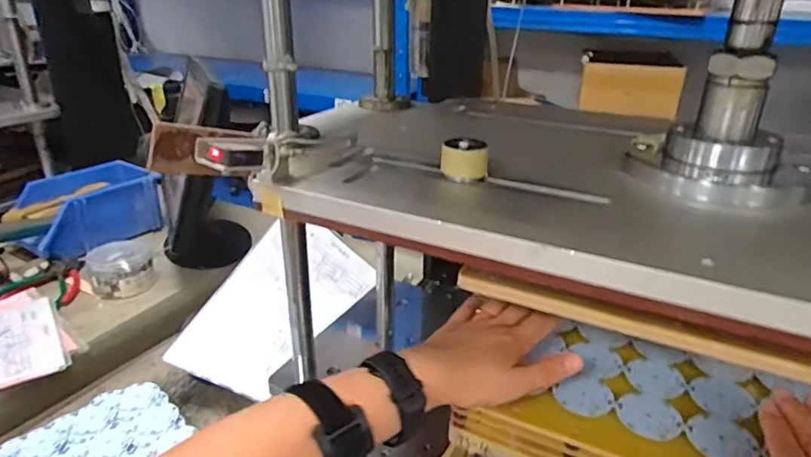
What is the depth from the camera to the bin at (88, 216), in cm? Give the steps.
Edges: (17, 241), (160, 205)
Real size parallel to the image plane ~ 28.9 cm
Apparent size = sqrt((160 - 17)**2 + (241 - 205)**2) = 147 px
Focal length ~ 540 px
Distance from the camera = focal length * real size / apparent size = 540 * 28.9 / 147 = 106.2 cm
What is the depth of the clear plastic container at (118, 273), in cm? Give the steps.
Edges: (79, 272), (155, 272)
Real size parallel to the image plane ~ 12.9 cm
Apparent size = 155 - 79 = 76 px
Distance from the camera = focal length * real size / apparent size = 540 * 12.9 / 76 = 91.7 cm
